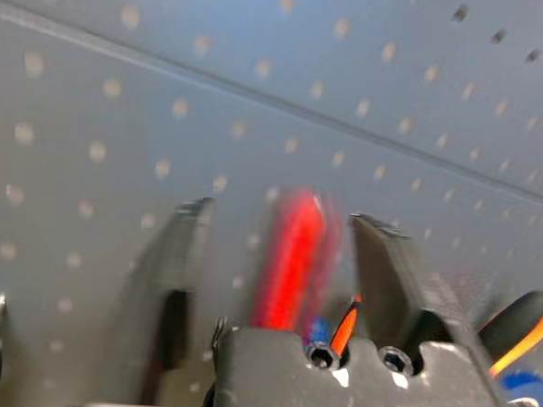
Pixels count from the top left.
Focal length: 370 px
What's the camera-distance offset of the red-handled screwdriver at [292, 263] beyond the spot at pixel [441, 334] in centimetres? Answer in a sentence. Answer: Behind the spot at pixel [441, 334], at a greater camera distance, sits the red-handled screwdriver at [292, 263], by 10.7 cm.
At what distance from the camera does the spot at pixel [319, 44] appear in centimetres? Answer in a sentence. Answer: The spot at pixel [319, 44] appears at a camera distance of 15.1 cm.
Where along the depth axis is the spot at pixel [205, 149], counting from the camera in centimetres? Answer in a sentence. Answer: The depth of the spot at pixel [205, 149] is 15.2 cm.
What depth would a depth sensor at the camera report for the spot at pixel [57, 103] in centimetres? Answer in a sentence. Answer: The spot at pixel [57, 103] is at a depth of 12.9 cm.
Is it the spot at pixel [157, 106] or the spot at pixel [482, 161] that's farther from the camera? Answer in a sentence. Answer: Measured from the camera, the farther of the spot at pixel [157, 106] and the spot at pixel [482, 161] is the spot at pixel [482, 161].
